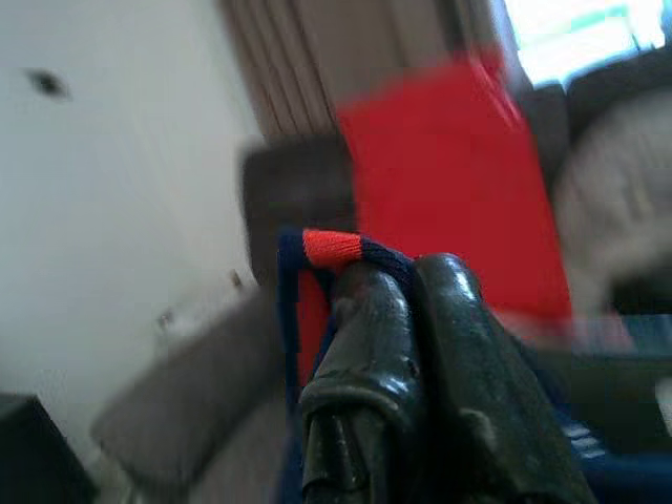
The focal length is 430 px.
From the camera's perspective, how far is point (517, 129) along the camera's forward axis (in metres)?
0.81

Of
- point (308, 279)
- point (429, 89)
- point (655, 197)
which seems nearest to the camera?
point (308, 279)

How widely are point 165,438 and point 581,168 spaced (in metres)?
0.95

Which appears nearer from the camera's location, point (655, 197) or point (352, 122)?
point (655, 197)

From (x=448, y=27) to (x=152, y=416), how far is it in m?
1.15

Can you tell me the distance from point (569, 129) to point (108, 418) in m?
1.12

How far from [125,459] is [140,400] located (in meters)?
0.11

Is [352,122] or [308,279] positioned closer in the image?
[308,279]

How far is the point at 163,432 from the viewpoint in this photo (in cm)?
81.9

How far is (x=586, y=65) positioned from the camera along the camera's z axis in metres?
0.89

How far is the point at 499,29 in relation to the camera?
1031 mm

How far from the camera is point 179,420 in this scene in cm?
83.4

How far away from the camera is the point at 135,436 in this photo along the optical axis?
0.82 metres

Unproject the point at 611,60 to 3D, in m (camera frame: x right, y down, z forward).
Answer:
(0.557, -0.376, 0.863)

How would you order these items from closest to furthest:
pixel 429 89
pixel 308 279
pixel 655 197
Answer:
1. pixel 308 279
2. pixel 655 197
3. pixel 429 89

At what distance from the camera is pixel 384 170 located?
902 mm

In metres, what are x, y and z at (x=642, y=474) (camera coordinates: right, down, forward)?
(0.059, 0.045, 0.083)

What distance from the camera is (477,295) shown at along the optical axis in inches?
2.95

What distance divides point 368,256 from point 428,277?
0.02 meters

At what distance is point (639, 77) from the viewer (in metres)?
0.83

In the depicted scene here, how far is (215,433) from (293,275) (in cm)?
84.9

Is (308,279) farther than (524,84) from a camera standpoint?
No

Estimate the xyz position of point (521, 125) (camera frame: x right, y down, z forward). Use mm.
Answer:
(354, -231, 818)
